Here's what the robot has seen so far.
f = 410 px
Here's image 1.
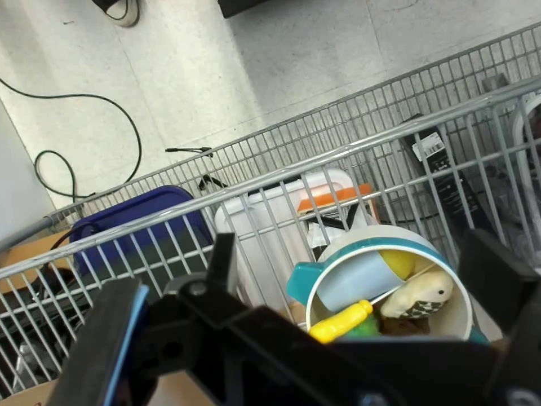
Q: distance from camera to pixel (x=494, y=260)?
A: 5.4 in
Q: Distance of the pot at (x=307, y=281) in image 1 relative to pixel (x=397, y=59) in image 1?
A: 32.2 in
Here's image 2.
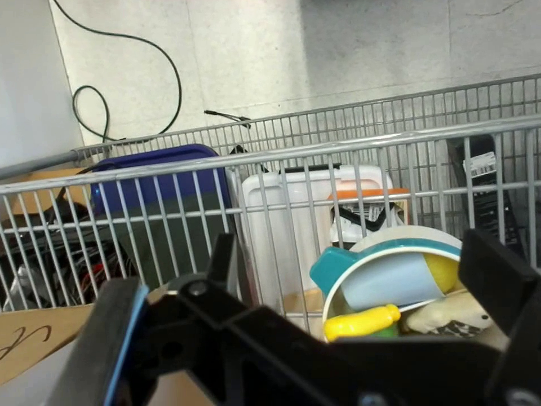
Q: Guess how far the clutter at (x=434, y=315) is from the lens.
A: 11.4 in
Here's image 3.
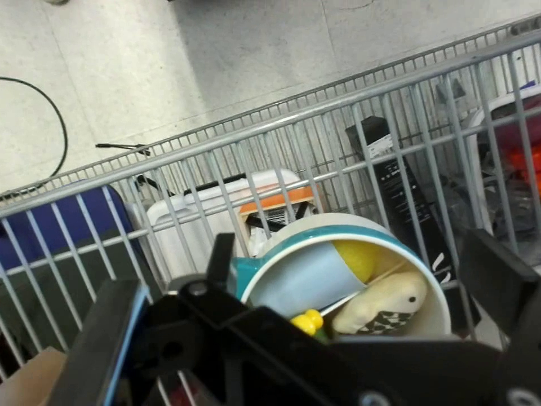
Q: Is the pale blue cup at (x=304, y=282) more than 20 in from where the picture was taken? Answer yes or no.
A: no
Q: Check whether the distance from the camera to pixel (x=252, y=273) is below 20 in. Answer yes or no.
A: yes
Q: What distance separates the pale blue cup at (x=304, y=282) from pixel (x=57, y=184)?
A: 39.1 in
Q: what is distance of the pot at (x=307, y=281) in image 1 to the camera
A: 13.2 in
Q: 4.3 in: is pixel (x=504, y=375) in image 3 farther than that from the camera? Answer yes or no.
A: no
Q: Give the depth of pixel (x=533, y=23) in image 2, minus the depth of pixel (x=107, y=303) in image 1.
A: 29.8 in
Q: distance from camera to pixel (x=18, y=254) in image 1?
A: 37.5 in
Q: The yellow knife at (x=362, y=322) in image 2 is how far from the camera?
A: 11.7 in
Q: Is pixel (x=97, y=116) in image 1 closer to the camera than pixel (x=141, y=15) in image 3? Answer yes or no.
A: no
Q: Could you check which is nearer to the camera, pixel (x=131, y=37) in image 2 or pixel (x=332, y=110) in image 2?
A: pixel (x=332, y=110) in image 2
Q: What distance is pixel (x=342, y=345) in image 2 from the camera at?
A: 3.8 in
